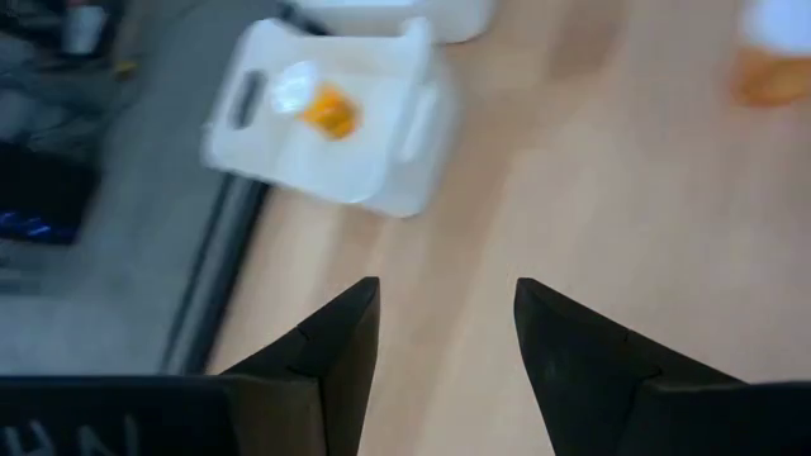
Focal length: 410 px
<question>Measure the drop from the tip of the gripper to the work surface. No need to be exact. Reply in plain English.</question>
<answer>The tips are 0.20 meters up.</answer>
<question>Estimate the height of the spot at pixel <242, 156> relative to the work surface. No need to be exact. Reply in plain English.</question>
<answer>It's 0.06 meters up.</answer>
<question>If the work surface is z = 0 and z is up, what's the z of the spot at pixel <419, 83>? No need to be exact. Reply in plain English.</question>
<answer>Its height is 0.07 meters.</answer>
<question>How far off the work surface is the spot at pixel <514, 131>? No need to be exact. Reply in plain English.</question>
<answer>Its height is 0.00 meters.</answer>
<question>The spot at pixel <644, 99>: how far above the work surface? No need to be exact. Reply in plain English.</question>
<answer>Its height is 0.00 meters.</answer>
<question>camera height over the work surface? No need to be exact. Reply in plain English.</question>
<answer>The camera is at 0.30 meters.</answer>
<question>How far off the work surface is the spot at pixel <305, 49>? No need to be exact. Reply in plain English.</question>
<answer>Its height is 0.05 meters.</answer>
